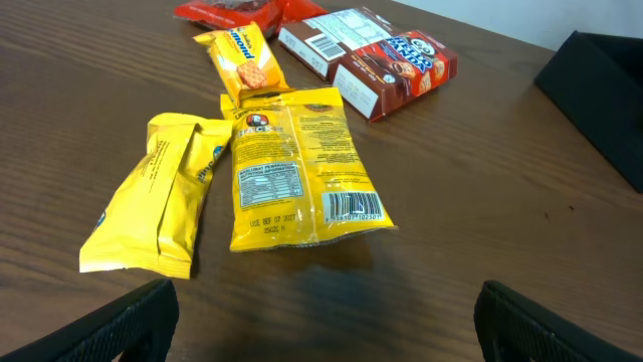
Along the viewing direction, how far away is pixel <258, 107> (cm)? Number only.
27.9
Camera distance of pixel <174, 211> (cm)? Number only.
20.3
Tell me how far it is between pixel <292, 32> and pixel <258, 107>. Report lengths in cm. Number only.
12.3
Find out if pixel <316, 177> is farther than 40 cm from the camera
Write 1 for yes and 0 for no.
0
Of the two, pixel <265, 306> and pixel <63, 332>, which one is farther back?
pixel <265, 306>
how far apart pixel <13, 86> and pixel <63, 332>
Report lengths in cm. Number only.
29.9
Say whether pixel <13, 86> is located less than 65 cm from the camera that shot this. Write 1 for yes and 0 for no.
1
What's the distance from my viewpoint to pixel <292, 32> (cm)? Number only.
35.1
